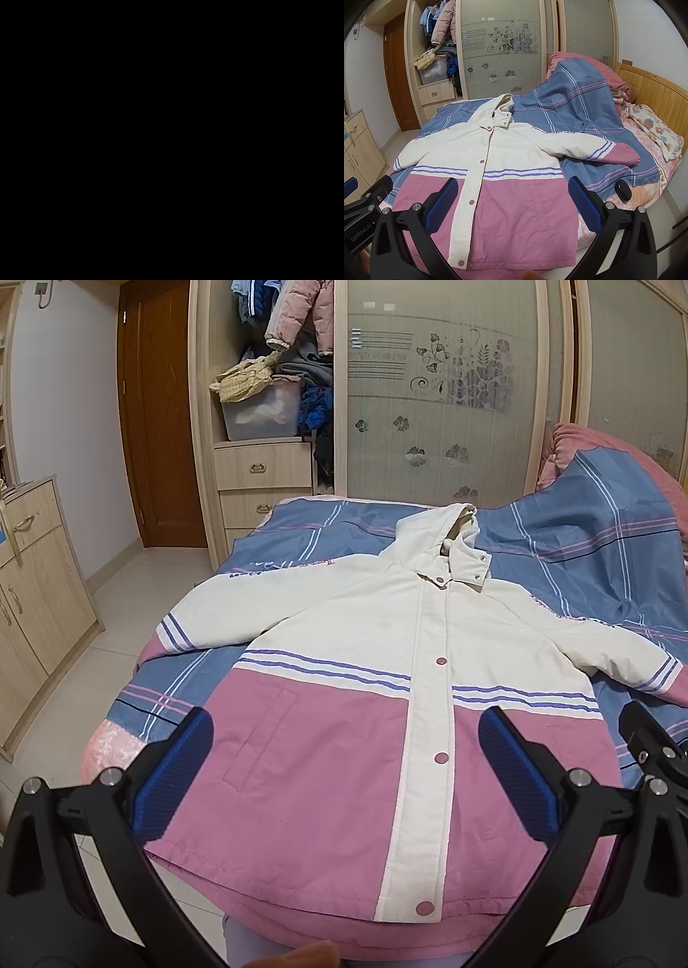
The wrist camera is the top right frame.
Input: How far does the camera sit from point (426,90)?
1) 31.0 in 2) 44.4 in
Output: 2) 44.4 in
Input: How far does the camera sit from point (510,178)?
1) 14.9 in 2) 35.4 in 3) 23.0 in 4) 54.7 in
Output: 1) 14.9 in
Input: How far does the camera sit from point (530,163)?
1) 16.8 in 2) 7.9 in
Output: 1) 16.8 in
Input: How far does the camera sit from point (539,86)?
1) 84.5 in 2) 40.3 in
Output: 2) 40.3 in
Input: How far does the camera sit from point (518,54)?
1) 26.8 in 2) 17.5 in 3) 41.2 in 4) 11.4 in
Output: 3) 41.2 in
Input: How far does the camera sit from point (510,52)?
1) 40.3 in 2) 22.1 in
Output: 1) 40.3 in
